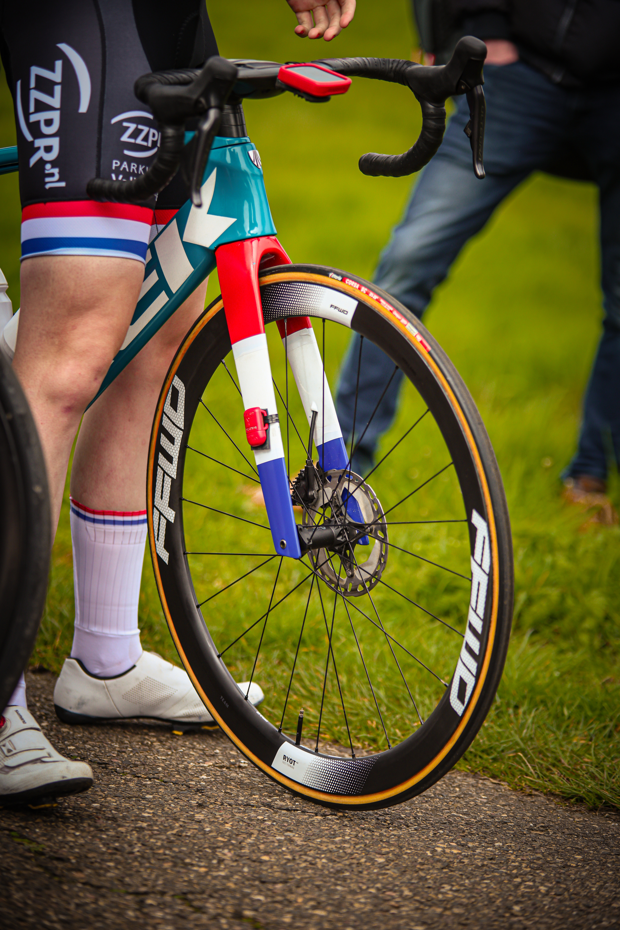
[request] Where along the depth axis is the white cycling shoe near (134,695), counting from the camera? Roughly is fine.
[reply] 168 centimetres from the camera.
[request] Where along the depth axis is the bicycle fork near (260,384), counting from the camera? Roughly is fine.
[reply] 146 centimetres from the camera.
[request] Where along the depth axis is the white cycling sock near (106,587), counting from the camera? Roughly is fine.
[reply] 167 centimetres from the camera.
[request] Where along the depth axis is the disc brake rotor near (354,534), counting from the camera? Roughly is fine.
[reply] 147 centimetres from the camera.
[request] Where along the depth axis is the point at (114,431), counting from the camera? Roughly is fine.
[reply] 166 centimetres from the camera.
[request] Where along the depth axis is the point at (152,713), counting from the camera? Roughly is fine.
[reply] 169 centimetres from the camera.
